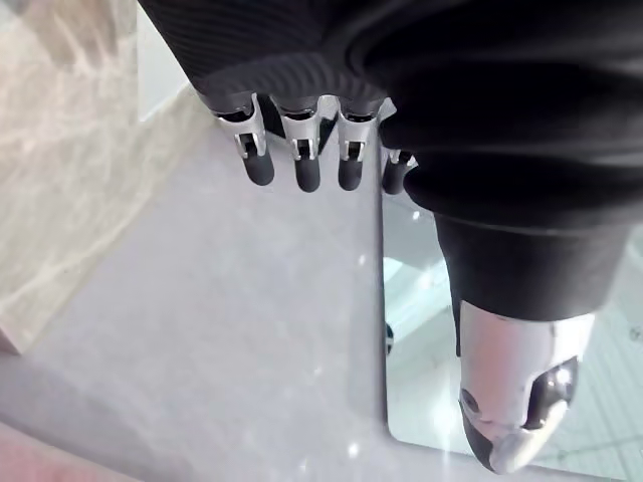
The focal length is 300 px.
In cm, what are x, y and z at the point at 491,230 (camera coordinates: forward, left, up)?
(5.8, -3.1, 0.4)

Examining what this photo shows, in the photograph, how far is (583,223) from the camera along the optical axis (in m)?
0.049

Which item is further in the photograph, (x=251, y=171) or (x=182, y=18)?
(x=251, y=171)

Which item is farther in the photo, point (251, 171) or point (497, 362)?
point (251, 171)

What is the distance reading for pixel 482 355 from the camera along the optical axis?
0.240ft

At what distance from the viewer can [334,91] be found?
3.45 inches

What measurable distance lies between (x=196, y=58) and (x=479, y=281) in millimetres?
90

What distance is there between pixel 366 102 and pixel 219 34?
58mm

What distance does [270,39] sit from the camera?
69 millimetres

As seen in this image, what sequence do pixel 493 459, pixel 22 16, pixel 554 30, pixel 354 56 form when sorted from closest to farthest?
1. pixel 554 30
2. pixel 354 56
3. pixel 493 459
4. pixel 22 16

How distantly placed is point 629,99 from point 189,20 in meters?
0.086

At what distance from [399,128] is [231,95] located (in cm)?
6.3

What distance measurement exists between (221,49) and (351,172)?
0.371 feet

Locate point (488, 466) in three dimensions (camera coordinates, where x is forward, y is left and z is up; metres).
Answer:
(0.096, -0.050, -0.068)

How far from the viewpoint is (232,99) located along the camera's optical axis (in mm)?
105

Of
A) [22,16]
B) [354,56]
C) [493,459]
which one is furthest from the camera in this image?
[22,16]

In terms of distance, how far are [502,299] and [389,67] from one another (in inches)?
2.08

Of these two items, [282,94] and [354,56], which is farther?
[282,94]

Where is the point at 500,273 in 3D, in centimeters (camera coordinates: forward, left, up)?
(6.0, -3.4, -0.5)

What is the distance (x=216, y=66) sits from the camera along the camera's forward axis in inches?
3.18

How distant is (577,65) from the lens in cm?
4.4

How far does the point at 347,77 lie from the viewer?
0.077 metres

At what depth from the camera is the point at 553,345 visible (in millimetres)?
64
